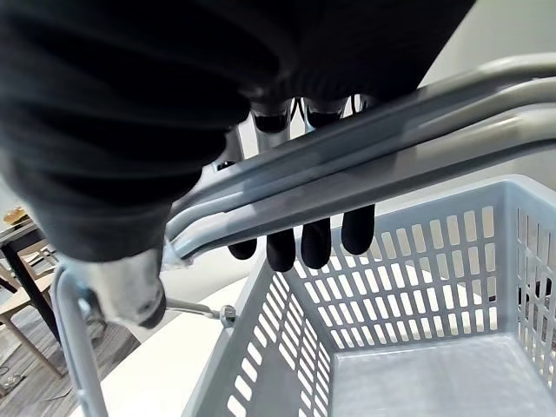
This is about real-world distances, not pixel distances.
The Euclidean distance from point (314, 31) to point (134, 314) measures 0.107 m.
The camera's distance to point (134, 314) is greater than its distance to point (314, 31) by 0.048 m.
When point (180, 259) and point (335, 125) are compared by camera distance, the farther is point (180, 259).
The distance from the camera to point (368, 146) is 0.069 m.
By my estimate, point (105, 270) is 0.076 m from the camera.
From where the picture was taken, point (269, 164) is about 0.078 m away.
